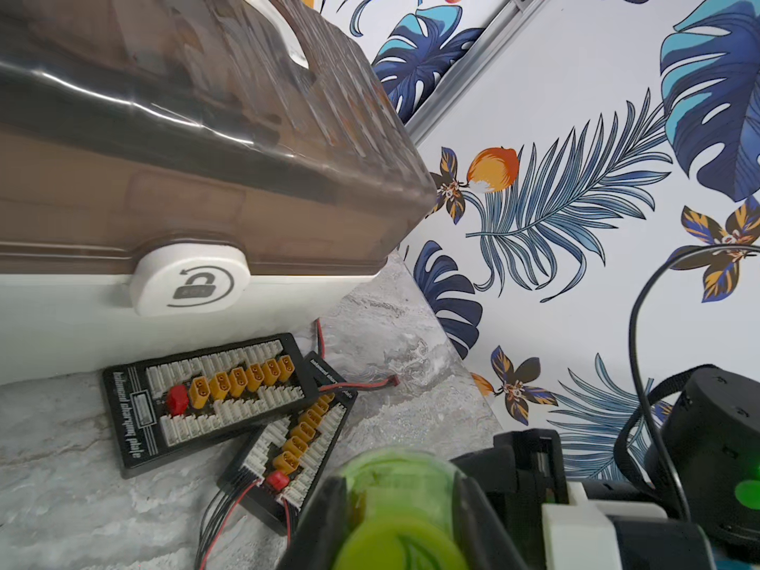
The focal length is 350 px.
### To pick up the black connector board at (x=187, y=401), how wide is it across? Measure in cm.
About 7.0 cm

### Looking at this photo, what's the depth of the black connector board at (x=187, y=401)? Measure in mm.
About 252 mm

